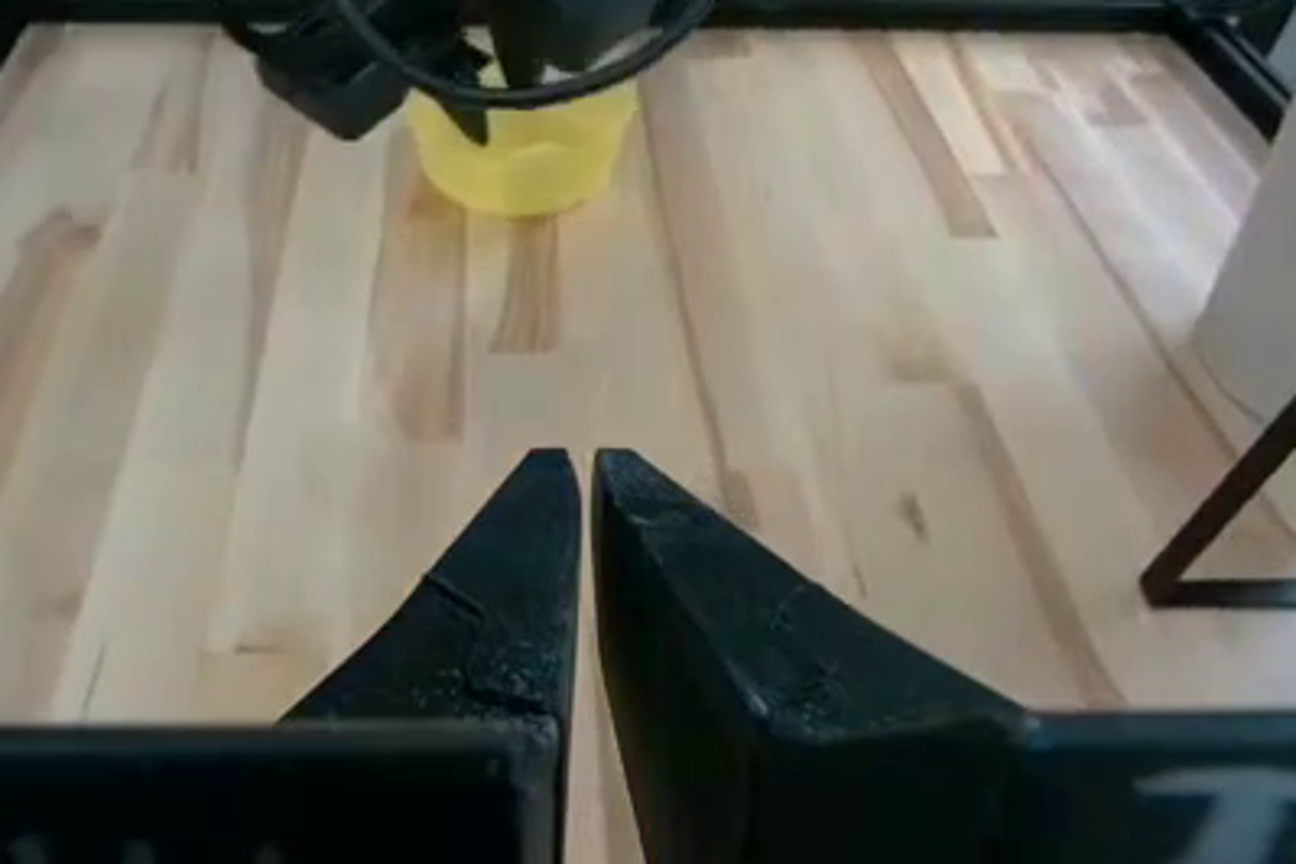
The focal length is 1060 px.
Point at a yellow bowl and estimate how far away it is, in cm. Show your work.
Pixel: (540, 170)
Edges: (419, 156), (620, 147)
Size in the image = sqrt((620 - 419)^2 + (156 - 147)^2) = 201 px
True size ≈ 10.1 cm
Depth = focal length * true size / size in the image = 1060 * 10.1 / 201 = 53.3 cm
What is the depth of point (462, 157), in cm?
52.0
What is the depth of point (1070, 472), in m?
0.417
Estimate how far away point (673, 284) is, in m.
0.494
